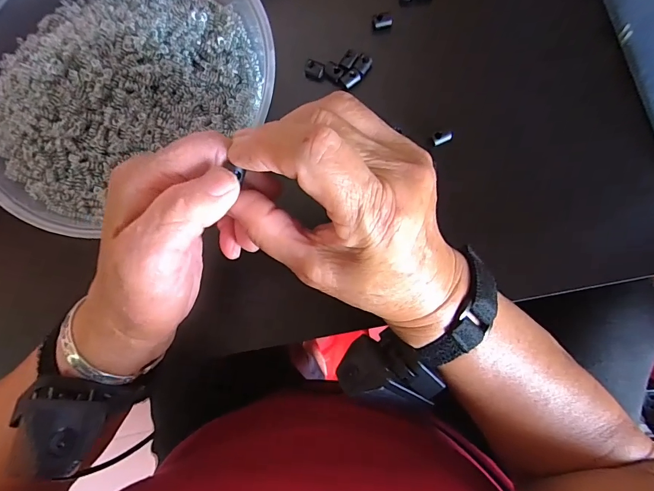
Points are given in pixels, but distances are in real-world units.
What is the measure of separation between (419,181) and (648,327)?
10.84 inches

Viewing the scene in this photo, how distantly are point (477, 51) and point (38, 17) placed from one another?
38.8cm

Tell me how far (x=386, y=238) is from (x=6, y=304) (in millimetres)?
357

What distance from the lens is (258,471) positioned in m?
0.230

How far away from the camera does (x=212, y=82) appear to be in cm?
29.8

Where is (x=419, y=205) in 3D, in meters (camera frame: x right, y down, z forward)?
(0.037, -0.016, 0.154)

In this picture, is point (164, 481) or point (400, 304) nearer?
point (400, 304)

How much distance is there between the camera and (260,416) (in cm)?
32.4

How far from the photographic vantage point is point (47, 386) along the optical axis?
0.603 ft

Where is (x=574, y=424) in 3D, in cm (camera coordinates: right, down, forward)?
(15.2, 11.0, 23.8)

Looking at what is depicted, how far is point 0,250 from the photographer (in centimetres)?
33.0

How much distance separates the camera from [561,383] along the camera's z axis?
0.789 feet

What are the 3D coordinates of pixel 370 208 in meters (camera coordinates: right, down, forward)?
(0.016, -0.014, 0.144)

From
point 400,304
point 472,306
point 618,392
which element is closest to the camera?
point 400,304

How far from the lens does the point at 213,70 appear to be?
0.299 metres

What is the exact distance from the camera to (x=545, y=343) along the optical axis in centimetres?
24.6

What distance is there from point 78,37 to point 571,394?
0.405 m

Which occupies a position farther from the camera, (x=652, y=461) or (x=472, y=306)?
(x=652, y=461)

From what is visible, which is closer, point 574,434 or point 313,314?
point 574,434

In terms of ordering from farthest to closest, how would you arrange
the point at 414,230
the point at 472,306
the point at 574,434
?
the point at 574,434, the point at 472,306, the point at 414,230

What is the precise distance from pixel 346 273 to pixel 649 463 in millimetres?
242

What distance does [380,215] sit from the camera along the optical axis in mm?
146

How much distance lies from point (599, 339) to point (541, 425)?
0.118 metres
